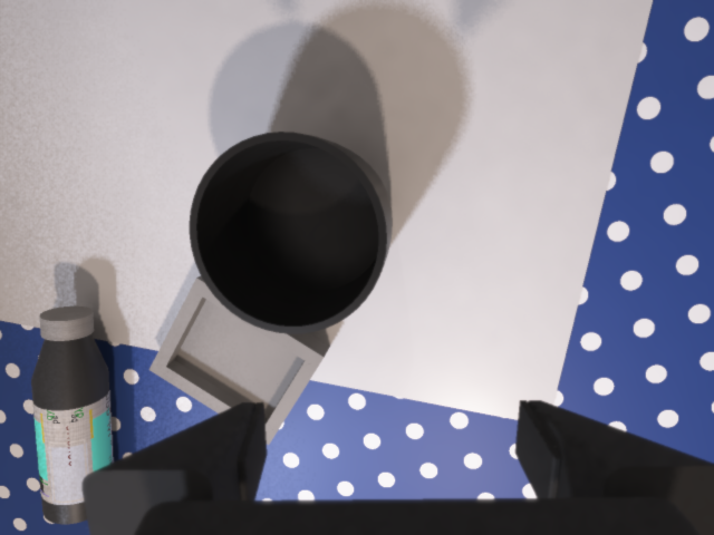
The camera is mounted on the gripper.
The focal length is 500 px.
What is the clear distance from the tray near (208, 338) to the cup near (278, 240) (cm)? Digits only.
2.0

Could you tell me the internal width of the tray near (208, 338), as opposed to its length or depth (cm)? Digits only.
5.6

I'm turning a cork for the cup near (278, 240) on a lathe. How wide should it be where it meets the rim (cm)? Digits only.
9.0

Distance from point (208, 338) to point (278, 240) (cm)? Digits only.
8.3

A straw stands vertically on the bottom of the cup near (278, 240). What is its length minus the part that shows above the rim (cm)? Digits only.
6.1

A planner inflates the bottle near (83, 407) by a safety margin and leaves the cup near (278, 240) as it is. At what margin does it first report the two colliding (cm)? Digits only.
11.2

